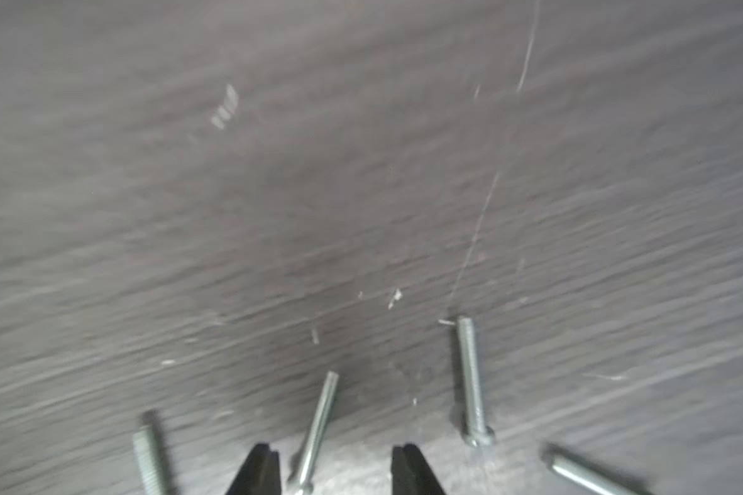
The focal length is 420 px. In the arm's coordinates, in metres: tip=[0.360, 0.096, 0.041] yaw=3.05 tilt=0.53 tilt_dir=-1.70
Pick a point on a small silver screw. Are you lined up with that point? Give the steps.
Small silver screw: pixel (303, 477)
Where the gripper would land: (350, 412)
Error right in the image ≈ -0.013 m
Error up in the image ≈ -0.017 m
Image right, in the arm's axes = (cos(yaw), sin(yaw)) = (cos(3.05), sin(3.05)) = (-0.996, 0.091)
Image up, in the arm's axes = (-sin(yaw), cos(yaw)) = (-0.091, -0.996)
Move = error right · image right + error up · image up = -0.013 · (-0.996, 0.091) + (-0.017) · (-0.091, -0.996) = (0.014, 0.016) m
New position = tip + move = (0.360, 0.096) + (0.014, 0.016) = (0.374, 0.112) m
Length of the move = √(0.014² + 0.016²) = 0.021 m
Lined up (within 0.02 m)? 0.021 ≥ 0.02, so no
